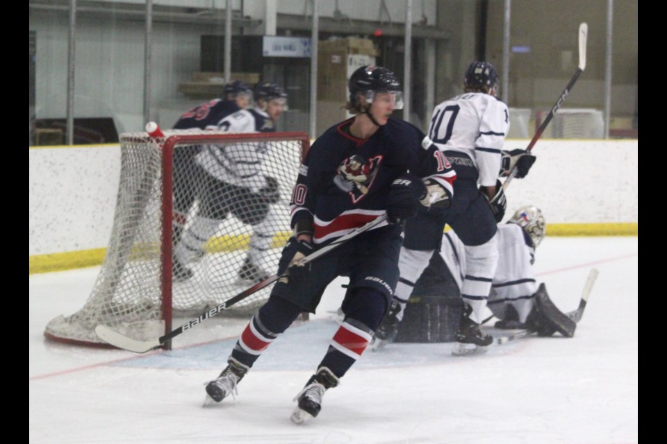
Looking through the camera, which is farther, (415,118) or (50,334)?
(415,118)

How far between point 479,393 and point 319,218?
0.96 meters

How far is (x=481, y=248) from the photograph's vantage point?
8.11 metres

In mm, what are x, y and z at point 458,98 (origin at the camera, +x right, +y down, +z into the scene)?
(498, -495, 8266)

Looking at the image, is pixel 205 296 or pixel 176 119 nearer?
pixel 205 296

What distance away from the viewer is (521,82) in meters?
16.4

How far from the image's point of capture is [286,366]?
7.59 meters

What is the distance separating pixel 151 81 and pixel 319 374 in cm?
778

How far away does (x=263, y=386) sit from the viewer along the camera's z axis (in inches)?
275

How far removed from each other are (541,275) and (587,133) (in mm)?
4296

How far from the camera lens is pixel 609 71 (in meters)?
16.3

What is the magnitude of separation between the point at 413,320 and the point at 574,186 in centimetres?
699

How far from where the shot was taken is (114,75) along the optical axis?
1331cm

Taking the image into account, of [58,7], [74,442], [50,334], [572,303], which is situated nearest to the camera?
[74,442]

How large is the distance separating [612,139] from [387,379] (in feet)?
28.7

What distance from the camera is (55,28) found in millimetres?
12539

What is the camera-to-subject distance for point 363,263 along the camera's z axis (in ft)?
20.1

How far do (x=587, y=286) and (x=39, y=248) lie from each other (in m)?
3.46

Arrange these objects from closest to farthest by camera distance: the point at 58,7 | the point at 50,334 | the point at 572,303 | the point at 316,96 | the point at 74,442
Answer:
the point at 74,442, the point at 50,334, the point at 572,303, the point at 58,7, the point at 316,96

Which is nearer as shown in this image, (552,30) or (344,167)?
(344,167)

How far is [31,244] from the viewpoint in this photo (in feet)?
37.4

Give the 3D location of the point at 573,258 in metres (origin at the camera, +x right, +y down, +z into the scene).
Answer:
(1.53, 0.23, 13.17)

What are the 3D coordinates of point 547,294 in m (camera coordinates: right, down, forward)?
(0.90, 0.31, 8.75)
